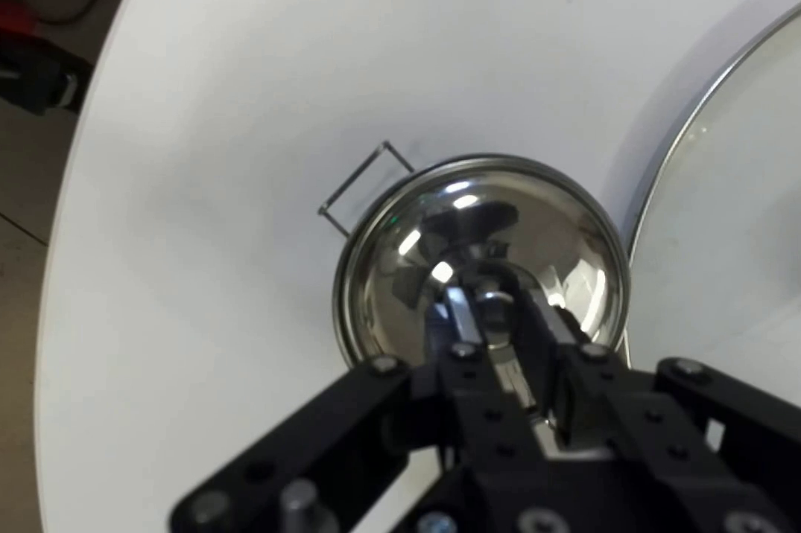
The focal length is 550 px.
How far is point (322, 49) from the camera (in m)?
0.202
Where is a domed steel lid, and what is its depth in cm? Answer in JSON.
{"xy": [483, 210], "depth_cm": 18.3}
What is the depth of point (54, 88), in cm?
22.3
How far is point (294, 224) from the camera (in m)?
0.218
